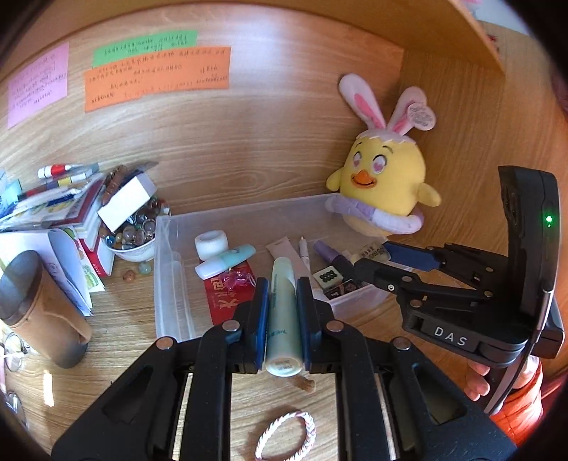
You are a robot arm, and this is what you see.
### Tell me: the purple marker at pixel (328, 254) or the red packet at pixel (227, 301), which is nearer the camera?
red packet

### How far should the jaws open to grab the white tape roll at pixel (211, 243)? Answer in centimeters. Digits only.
3.8

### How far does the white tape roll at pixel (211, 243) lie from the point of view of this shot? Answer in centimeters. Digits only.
23.5

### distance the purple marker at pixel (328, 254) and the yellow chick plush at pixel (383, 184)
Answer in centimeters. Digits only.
12.9

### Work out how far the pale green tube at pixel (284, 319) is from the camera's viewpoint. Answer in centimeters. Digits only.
9.4

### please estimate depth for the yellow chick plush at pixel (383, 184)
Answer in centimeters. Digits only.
28.8

